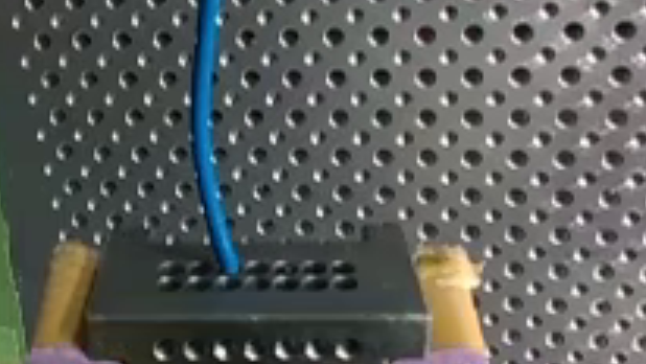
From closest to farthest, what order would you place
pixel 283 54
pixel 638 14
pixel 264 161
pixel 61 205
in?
pixel 638 14, pixel 283 54, pixel 264 161, pixel 61 205

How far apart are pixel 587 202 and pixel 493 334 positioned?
3.38 inches

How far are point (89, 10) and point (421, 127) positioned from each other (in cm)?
16.2

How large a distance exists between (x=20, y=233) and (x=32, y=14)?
4.98 inches

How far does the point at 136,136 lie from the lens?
45.6cm

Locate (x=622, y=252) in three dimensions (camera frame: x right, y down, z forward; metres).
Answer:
(0.138, 0.032, 0.453)

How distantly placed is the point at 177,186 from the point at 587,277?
0.661 feet

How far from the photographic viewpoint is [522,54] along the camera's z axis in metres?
0.41

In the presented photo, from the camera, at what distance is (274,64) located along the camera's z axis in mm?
429

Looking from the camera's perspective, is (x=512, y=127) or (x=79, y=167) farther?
(x=79, y=167)

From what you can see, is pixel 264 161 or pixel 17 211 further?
pixel 17 211

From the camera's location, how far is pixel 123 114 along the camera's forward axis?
1.479ft

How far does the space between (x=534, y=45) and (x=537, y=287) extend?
0.13 m

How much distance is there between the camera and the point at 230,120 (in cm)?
44.4

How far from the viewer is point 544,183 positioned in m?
0.44

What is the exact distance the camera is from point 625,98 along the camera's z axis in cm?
41.4

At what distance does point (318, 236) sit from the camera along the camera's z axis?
0.47 meters

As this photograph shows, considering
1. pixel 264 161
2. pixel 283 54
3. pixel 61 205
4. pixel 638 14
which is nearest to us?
pixel 638 14

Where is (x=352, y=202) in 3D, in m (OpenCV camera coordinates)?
(0.014, 0.010, 0.458)

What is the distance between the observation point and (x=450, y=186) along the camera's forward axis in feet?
1.47

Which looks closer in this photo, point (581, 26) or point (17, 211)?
point (581, 26)

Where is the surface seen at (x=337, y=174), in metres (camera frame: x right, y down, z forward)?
(0.007, -0.004, 0.451)
